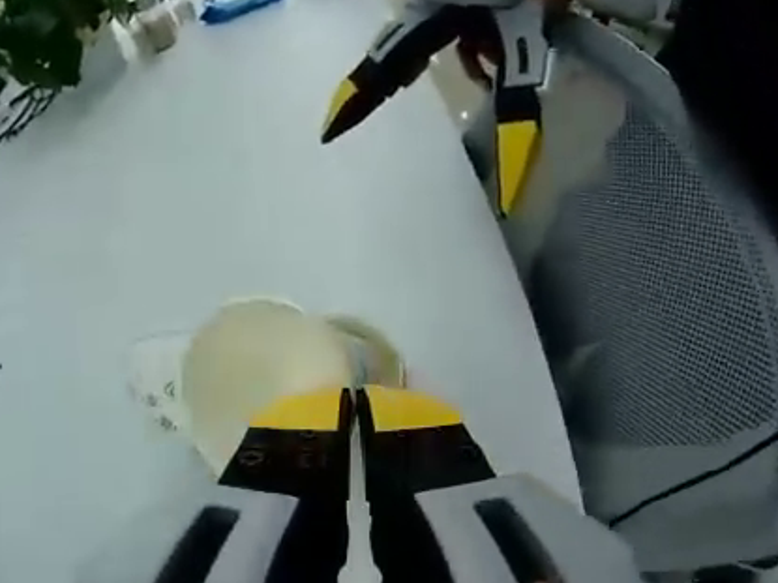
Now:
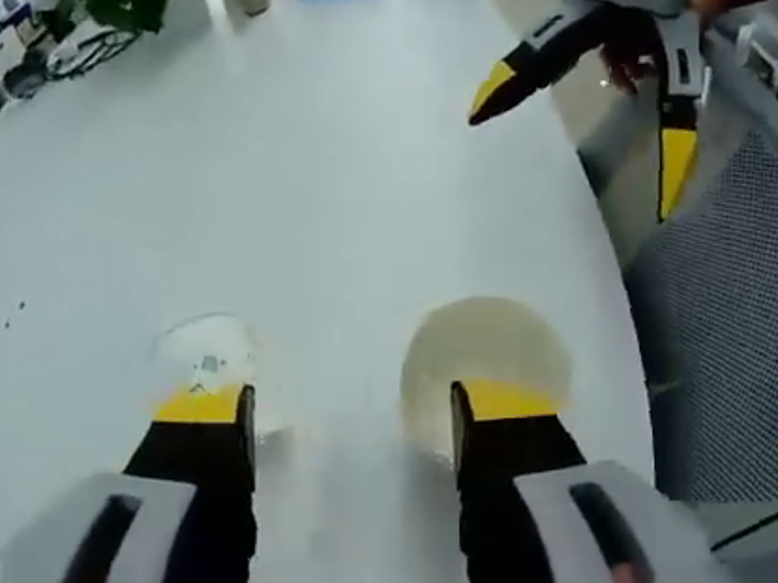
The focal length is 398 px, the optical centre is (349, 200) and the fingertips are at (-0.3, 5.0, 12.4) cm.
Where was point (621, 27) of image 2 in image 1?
[465, 27]
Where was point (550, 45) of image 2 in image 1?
[392, 55]
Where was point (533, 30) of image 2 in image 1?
[376, 43]
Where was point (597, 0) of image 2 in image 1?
[436, 3]
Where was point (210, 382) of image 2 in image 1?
[172, 413]
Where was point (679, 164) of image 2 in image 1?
[519, 155]
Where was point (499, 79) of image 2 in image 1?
[344, 97]
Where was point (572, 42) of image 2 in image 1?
[418, 46]
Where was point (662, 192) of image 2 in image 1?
[501, 185]
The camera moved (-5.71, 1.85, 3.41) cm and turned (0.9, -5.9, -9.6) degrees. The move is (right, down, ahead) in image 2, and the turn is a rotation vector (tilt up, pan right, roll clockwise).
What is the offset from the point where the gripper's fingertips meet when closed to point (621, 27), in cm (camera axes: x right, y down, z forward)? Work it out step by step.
Match in image 1: (465, 27)
Lens distortion: too large to triangulate
Depth by eye ≈ 20.8 cm
Right of the camera ≈ 18.8 cm
Down from the camera ≈ -12.0 cm
Offset = (right, down, depth) - fingertips = (18.8, -12.0, 20.8) - (-0.3, 5.0, 12.4) = (19.1, -17.0, 8.4) cm
Between the fingers? no
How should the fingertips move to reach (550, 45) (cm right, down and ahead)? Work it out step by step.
Match in image 1: (392, 55)
Lens distortion: too large to triangulate
Depth by eye ≈ 22.7 cm
Right of the camera ≈ 13.4 cm
Down from the camera ≈ -10.3 cm
Offset = (right, down, depth) - fingertips = (13.4, -10.3, 22.7) - (-0.3, 5.0, 12.4) = (13.7, -15.3, 10.3) cm
Between the fingers? no
